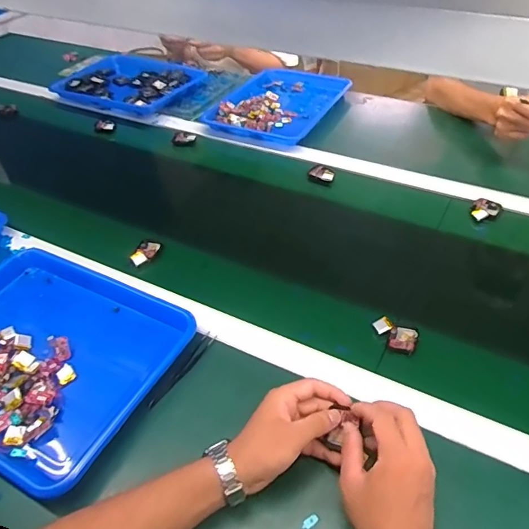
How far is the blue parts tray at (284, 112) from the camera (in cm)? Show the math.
Opposite edges: (199, 120), (351, 83)
Real size ~ 37.2 cm
Size in the image = sqrt((351 - 199)**2 + (120 - 83)**2) = 156 px
Focal length ~ 450 px
Depth = focal length * real size / size in the image = 450 * 37.2 / 156 = 107.3 cm
